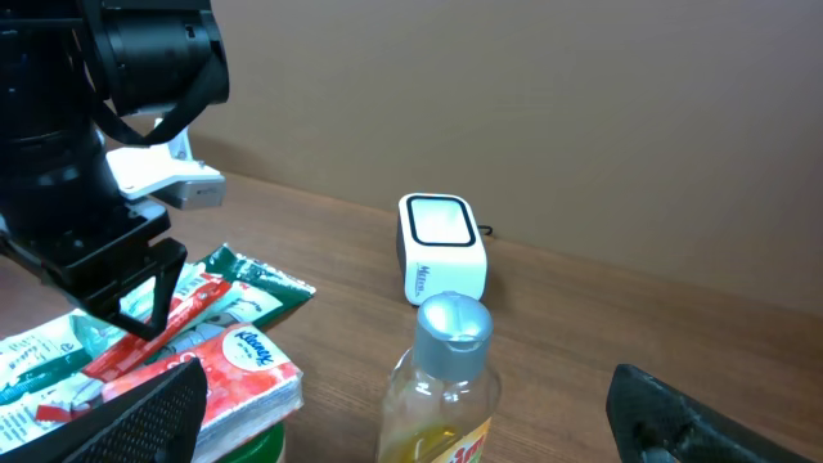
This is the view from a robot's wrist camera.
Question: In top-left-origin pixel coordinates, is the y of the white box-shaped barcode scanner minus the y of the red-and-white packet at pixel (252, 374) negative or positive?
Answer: negative

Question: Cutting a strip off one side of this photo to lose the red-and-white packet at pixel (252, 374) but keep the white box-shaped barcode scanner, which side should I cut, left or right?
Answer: left

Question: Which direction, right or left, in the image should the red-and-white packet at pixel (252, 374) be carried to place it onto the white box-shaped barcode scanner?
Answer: right

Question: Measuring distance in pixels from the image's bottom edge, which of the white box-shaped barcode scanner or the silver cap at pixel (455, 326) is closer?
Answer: the silver cap

